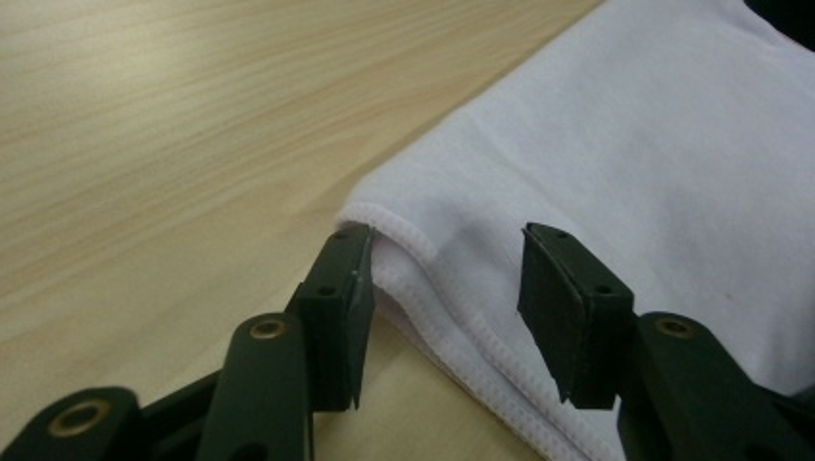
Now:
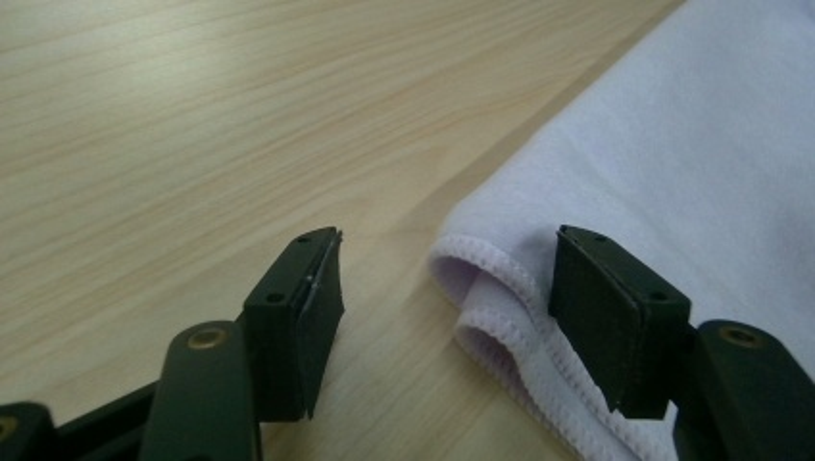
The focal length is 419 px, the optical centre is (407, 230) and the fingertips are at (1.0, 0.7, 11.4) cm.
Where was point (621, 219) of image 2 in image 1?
[513, 186]
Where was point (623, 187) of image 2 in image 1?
[522, 163]
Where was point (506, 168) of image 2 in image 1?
[412, 145]
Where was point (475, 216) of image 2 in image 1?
[376, 184]
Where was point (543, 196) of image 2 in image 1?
[437, 165]
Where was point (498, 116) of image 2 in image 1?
[420, 107]
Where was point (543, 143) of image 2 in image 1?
[448, 124]
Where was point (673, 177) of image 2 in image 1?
[573, 156]
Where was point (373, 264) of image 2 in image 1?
[292, 239]
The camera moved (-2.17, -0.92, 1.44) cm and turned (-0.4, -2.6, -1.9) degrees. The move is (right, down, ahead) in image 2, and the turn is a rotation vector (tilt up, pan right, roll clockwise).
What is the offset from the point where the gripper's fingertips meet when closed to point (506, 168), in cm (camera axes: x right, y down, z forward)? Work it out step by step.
Match in image 1: (412, 145)
Lens distortion: small
Without the rotation = (412, 145) rotated by (0.4, 2.6, 1.9) degrees = (434, 142)
Disparity in x = 434 - 506 = -72 px
Pixels from centre = 434 - 407 = 27 px
Depth = (focal length * move right - pixels from centre * move ahead) / disparity = (419 * (-2.17) - 27 * 1.44) / (-72) = (-909.23 - 38.88) / (-72) = -948.11 / (-72) = 13.2 cm
Right of the camera = (x - centre x) * depth / focal length = (506 - 407) * 13.2 / 419 = 3.1 cm
Down from the camera = (y - centre y) * depth / focal length = (168 - 230) * 13.2 / 419 = -2.0 cm
From the fingertips = (right, down, depth) - fingertips = (3.1, -2.0, 13.2) - (1.0, 0.7, 11.4) = (2.1, -2.7, 1.8) cm
Between the fingers? no
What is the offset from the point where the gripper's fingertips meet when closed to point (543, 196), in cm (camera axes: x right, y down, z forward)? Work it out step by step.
Match in image 1: (437, 165)
Lens distortion: small
Without the rotation = (437, 165) rotated by (0.4, 2.6, 1.9) degrees = (458, 163)
Disparity in x = 458 - 543 = -85 px
Pixels from centre = 458 - 407 = 51 px
Depth = (focal length * move right - pixels from centre * move ahead) / disparity = (419 * (-2.17) - 51 * 1.44) / (-85) = (-909.23 - 73.44) / (-85) = -982.67 / (-85) = 11.6 cm
Right of the camera = (x - centre x) * depth / focal length = (543 - 407) * 11.6 / 419 = 3.8 cm
Down from the camera = (y - centre y) * depth / focal length = (196 - 230) * 11.6 / 419 = -0.9 cm
From the fingertips = (right, down, depth) - fingertips = (3.8, -0.9, 11.6) - (1.0, 0.7, 11.4) = (2.8, -1.6, 0.2) cm
Between the fingers? maybe
